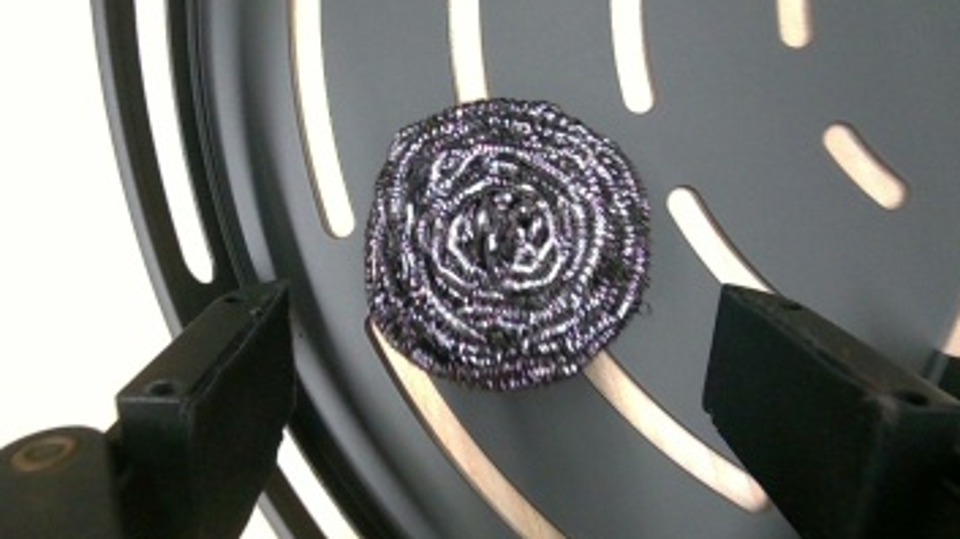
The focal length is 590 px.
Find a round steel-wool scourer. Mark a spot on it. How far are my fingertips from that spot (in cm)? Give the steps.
Where the fingertips would meet: pixel (489, 306), depth ≈ 11.2 cm
Round steel-wool scourer: pixel (509, 221), depth ≈ 11.0 cm
Ahead = object depth - fingertip depth = 11.0 - 11.2 = -0.2 cm
Right of the fingertips ≈ 0.4 cm
Down from the fingertips ≈ -1.6 cm
Straight-line distance = √(ahead² + right² + down²) = √((-0.2)² + 0.4² + (-1.6)²) = 1.7 cm
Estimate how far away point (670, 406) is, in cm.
15.0
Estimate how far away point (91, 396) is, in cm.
15.8
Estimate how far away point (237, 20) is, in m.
0.151
